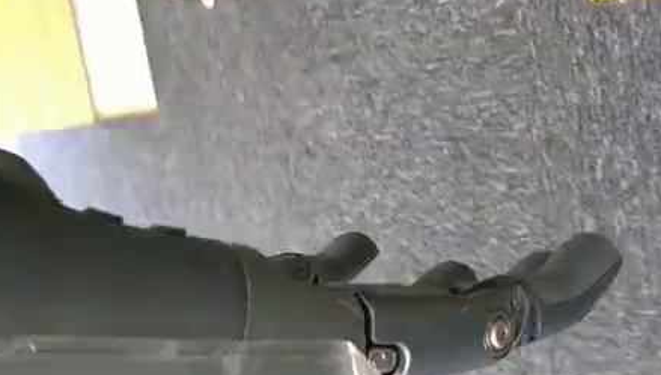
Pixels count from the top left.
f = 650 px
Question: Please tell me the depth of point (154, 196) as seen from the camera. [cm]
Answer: 167.3

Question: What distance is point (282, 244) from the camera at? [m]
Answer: 1.240

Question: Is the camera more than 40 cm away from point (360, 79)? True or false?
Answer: True

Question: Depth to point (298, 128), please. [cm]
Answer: 111.3

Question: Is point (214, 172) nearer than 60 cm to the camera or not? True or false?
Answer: False

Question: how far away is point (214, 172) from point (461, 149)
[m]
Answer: 0.704

